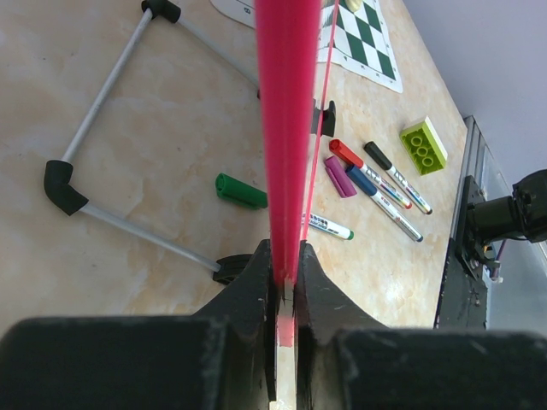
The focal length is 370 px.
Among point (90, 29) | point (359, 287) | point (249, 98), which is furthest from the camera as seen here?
point (359, 287)

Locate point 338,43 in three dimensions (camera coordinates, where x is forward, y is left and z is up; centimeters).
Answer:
(41.8, -7.5, 18.5)

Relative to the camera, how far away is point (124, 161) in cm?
20.1

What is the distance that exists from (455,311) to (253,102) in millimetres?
358

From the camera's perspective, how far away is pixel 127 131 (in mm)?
207

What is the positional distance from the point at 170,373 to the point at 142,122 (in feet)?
0.67

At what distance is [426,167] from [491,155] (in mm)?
425

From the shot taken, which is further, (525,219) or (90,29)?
(525,219)

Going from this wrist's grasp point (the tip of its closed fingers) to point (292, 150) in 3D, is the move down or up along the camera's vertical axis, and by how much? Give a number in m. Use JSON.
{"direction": "up", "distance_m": 0.028}

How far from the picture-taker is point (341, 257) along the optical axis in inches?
12.47

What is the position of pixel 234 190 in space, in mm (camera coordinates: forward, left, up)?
(241, 25, 9)

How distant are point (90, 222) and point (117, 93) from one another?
3.02 inches

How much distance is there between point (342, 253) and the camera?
0.32 metres

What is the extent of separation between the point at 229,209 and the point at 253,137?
6.5 cm

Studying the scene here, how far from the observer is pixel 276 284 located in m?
0.11

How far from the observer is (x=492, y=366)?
0.106 ft

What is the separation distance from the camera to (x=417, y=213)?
448 mm

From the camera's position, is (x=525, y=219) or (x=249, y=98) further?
(x=525, y=219)

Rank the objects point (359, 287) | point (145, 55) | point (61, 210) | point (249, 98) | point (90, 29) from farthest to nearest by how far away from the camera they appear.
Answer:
point (359, 287) → point (249, 98) → point (145, 55) → point (90, 29) → point (61, 210)

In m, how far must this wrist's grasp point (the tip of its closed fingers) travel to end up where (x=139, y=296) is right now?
0.09

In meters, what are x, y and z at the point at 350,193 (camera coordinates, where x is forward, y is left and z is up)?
(0.340, -0.072, 0.011)

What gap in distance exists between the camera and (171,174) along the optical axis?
219 millimetres

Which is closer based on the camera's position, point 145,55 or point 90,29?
point 90,29

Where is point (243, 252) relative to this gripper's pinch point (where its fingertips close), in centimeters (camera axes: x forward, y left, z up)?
(9.3, 2.4, -1.2)

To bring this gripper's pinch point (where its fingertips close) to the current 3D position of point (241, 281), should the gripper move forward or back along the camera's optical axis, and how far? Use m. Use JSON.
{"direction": "back", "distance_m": 0.046}

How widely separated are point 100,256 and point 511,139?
2.772 ft

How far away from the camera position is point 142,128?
0.21 meters
